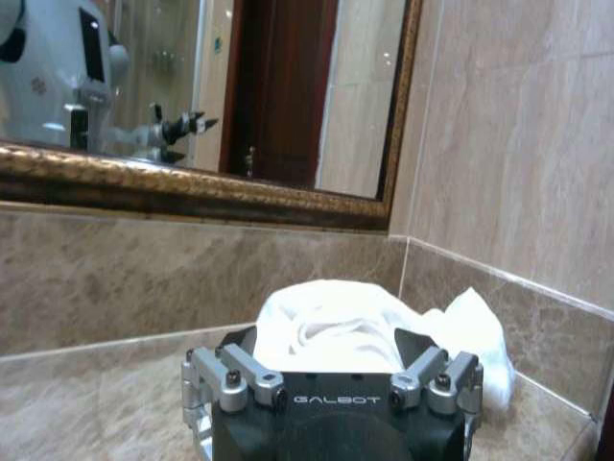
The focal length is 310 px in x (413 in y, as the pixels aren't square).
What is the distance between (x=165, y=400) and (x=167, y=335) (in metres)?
0.112

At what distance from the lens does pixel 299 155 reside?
1161mm

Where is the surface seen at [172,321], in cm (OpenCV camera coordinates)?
(-18.9, 9.0, 42.8)

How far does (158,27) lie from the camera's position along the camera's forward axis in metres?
2.089

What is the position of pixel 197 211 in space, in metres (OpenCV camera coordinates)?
(-0.155, -0.023, 0.430)

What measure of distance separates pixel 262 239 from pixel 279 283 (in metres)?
0.067

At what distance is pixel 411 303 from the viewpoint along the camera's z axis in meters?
0.690

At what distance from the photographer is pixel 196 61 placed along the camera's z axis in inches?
71.03

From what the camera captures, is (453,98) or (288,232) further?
(453,98)

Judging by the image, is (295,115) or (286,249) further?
(295,115)

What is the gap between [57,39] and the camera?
794mm

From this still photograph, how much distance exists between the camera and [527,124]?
55.1 cm

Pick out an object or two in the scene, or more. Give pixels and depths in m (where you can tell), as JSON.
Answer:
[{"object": "gold-framed mirror", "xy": [191, 182]}, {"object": "towel", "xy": [374, 327], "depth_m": 0.382}]

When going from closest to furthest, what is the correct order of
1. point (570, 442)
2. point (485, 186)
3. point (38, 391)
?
point (38, 391) → point (570, 442) → point (485, 186)

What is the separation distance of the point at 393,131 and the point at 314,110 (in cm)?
41.4

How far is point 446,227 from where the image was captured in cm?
65.5

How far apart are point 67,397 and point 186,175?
0.714 feet

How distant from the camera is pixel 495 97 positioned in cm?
59.5
